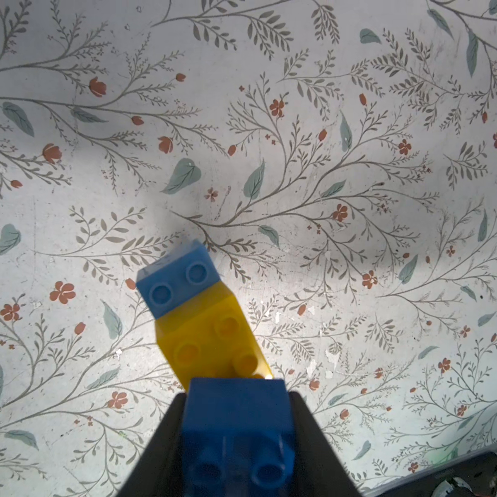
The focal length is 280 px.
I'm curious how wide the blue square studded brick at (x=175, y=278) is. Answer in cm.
1.9 centimeters
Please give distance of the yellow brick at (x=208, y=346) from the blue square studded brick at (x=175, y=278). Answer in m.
0.028 meters
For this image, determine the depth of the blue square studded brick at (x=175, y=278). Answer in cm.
11.1 centimeters
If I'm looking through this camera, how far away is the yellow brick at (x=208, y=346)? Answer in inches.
3.9 inches
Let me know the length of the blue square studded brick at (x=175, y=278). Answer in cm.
3.0 centimeters
